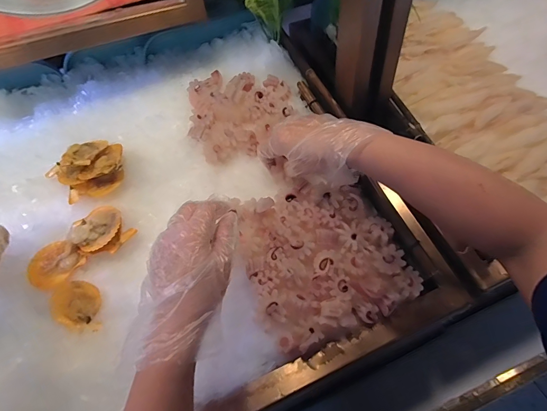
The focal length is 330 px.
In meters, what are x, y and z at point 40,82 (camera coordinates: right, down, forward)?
(-0.382, -0.202, 0.546)

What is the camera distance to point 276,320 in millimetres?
388

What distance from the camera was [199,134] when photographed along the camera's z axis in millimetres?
495

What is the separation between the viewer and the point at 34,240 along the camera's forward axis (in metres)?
0.43

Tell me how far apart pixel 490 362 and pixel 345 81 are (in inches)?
18.79

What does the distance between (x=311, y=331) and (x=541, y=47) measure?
0.69 m

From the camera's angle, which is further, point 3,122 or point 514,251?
point 3,122

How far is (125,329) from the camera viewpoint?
0.40 m

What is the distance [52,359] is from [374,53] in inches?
20.72

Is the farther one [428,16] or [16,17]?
[428,16]

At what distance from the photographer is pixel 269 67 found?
1.808 feet

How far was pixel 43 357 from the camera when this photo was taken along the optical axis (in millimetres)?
382

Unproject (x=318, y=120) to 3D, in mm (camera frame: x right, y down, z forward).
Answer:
(54, -102, 388)

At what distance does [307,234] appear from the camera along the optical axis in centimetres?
42.5

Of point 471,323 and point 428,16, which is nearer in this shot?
point 471,323

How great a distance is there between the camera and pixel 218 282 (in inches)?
11.87

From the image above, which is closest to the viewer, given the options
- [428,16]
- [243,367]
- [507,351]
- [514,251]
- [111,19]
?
[514,251]

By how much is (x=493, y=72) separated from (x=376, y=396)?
1.894 ft

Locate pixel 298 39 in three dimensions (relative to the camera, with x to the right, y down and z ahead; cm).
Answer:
(5.2, -33.9, 66.0)

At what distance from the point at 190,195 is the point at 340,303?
249 mm

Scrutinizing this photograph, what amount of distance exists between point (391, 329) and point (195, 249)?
0.26 m

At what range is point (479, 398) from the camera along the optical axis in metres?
0.50

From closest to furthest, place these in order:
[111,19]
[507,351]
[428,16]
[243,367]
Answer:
[243,367], [111,19], [507,351], [428,16]
